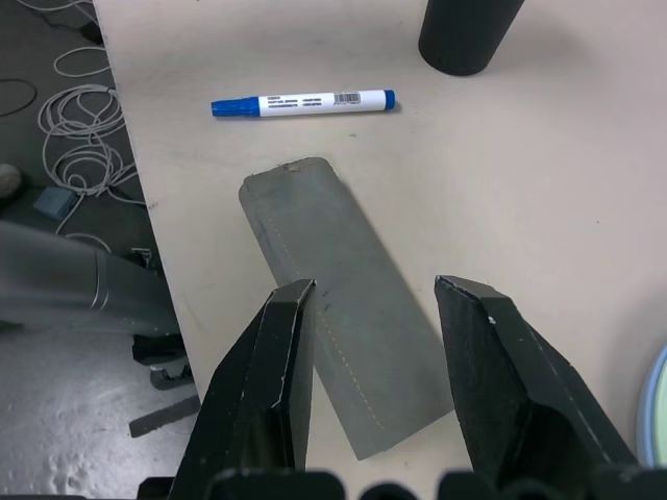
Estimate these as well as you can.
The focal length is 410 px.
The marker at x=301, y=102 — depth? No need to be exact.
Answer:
Approx. 27 centimeters
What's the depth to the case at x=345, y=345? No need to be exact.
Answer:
Approx. 20 centimeters
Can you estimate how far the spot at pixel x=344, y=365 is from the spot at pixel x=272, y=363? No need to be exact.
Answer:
Approx. 13 centimeters
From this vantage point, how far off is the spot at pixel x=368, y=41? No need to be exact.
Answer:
Approx. 31 centimeters
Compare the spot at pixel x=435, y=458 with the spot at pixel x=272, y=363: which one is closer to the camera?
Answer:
The spot at pixel x=272, y=363
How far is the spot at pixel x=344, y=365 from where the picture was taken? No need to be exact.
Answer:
Approx. 19 centimeters
